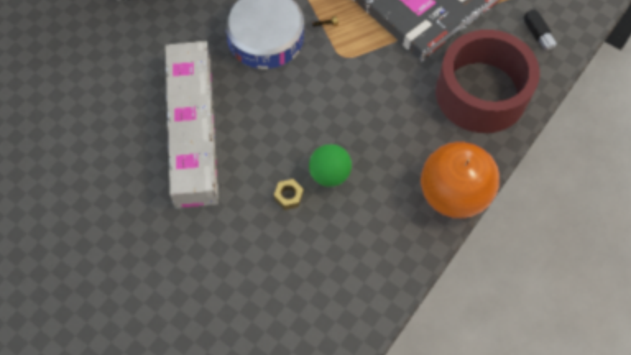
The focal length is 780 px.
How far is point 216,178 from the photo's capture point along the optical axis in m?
0.791

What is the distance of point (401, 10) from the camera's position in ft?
2.871

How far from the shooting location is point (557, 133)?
171.7 centimetres

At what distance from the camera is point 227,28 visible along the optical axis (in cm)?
84.5

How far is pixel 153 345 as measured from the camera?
732 mm

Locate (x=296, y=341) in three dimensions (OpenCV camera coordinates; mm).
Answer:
(-18, 154, 736)

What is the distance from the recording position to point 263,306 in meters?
0.750

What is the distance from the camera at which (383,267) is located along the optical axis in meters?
0.769

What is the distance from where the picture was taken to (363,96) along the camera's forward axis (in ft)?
2.787

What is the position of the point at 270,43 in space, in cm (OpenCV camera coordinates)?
(-4.9, -14.2, 83.5)
